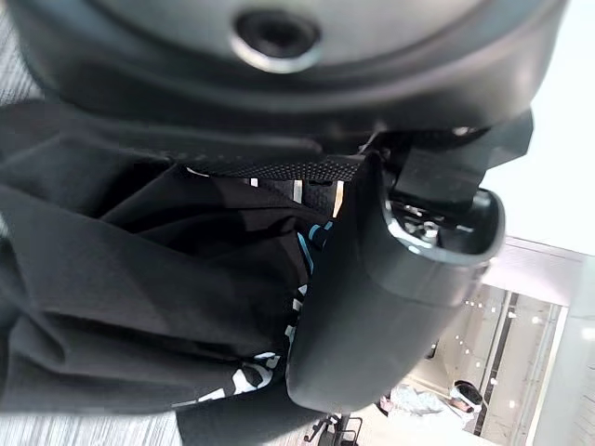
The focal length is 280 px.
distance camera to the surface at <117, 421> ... 111 mm
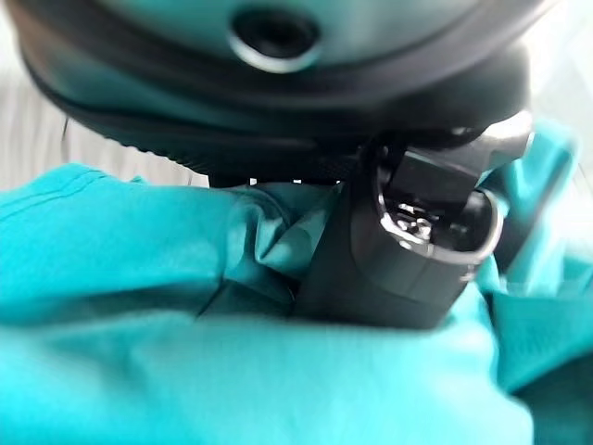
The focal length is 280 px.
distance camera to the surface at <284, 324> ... 80 mm
